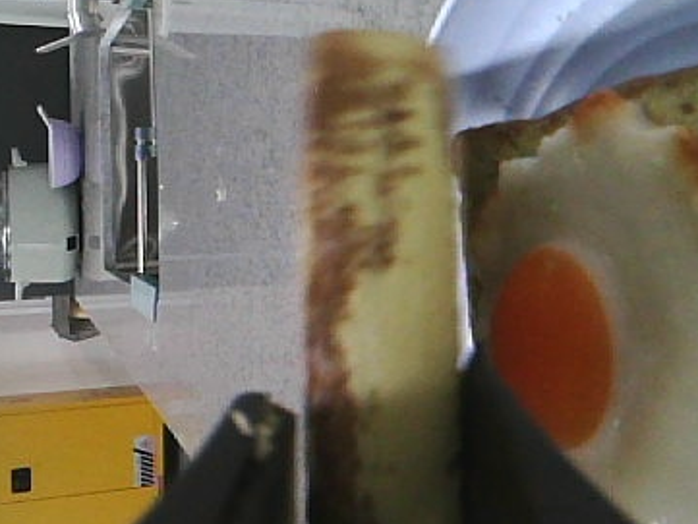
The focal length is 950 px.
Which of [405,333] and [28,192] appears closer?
[405,333]

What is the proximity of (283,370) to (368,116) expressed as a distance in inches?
15.32

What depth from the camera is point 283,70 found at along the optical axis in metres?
0.48

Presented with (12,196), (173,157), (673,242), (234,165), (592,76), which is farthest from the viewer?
(12,196)

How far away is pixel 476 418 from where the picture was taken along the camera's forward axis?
0.10 m

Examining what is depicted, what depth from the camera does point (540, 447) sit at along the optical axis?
0.315ft

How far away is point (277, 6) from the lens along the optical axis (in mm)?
481

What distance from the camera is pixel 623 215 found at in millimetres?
167

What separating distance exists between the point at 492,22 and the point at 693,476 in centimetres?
11.7

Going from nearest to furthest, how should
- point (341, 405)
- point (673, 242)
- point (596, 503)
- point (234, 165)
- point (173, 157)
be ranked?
point (596, 503) → point (341, 405) → point (673, 242) → point (234, 165) → point (173, 157)

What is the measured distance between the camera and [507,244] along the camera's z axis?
205mm

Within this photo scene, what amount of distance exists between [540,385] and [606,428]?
0.067 feet

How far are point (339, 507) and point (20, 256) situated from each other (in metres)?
1.81

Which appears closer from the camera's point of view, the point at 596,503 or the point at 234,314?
the point at 596,503

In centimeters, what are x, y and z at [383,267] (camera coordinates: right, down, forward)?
(0.4, 0.1, 10.6)

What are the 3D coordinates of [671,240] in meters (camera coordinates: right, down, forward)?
(0.052, -0.004, 0.155)

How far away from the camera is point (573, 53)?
0.23 meters

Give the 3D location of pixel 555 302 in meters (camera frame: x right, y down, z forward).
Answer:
(0.040, 0.008, 0.186)

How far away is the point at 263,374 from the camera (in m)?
0.52

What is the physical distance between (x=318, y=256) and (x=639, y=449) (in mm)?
82

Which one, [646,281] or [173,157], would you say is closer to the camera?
[646,281]

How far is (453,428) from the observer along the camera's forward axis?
10.7cm

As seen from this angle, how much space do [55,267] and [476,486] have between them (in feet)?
6.07
